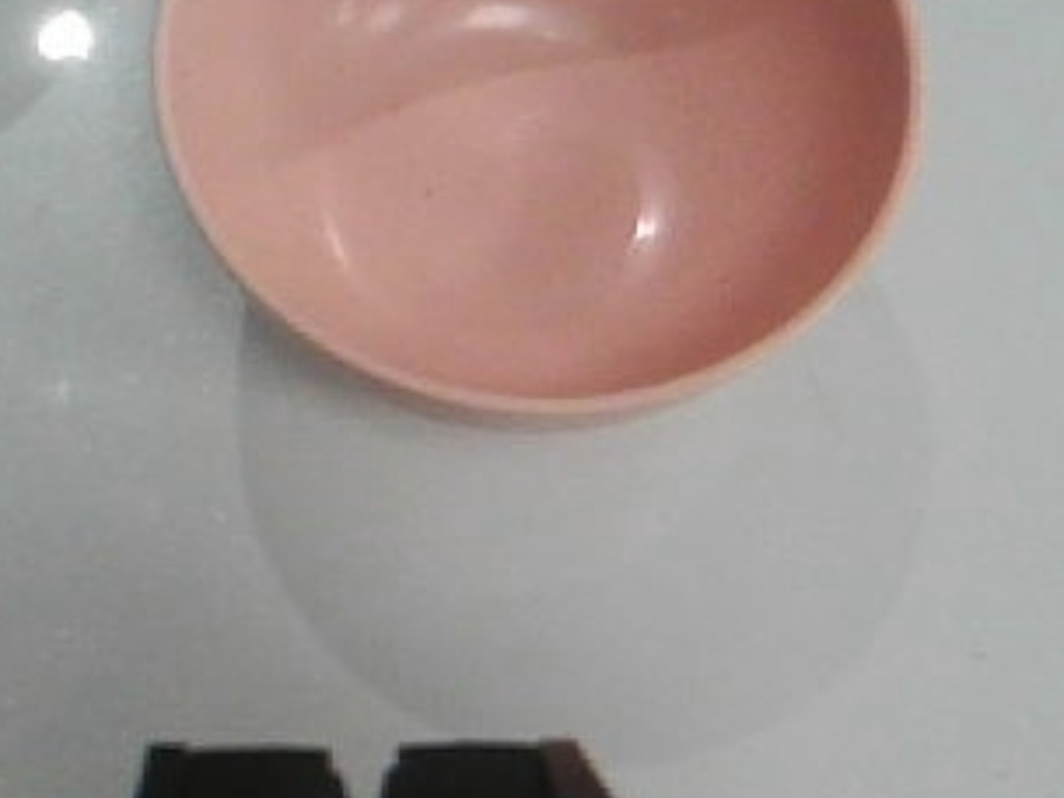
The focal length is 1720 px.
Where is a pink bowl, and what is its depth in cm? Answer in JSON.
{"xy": [540, 92], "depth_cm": 35.7}
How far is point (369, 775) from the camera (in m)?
0.319
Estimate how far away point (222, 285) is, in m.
0.354
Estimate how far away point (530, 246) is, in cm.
34.4
